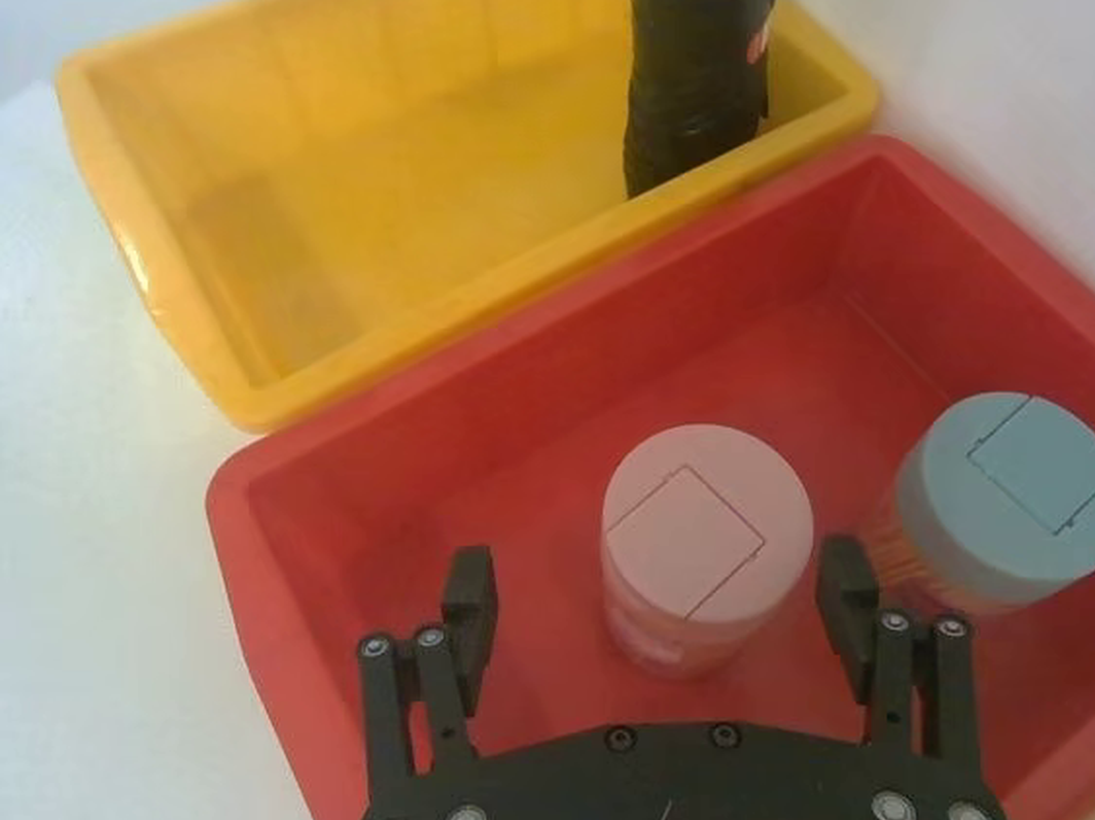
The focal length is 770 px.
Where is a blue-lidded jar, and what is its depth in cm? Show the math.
Position in the image: (1012, 512)
Edge pixels: (943, 412), (1037, 600)
Apparent size = √((1037 - 943)² + (600 - 412)²) = 210 px
True size ≈ 4.9 cm
Depth = focal length · true size / apparent size = 770 · 4.9 / 210 = 18.0 cm
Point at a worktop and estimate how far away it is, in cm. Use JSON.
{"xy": [80, 597], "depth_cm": 24.9}
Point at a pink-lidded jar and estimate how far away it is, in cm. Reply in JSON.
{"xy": [701, 570], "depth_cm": 17.0}
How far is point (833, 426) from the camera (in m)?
0.275
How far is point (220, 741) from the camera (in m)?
0.230
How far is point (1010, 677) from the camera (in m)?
0.233
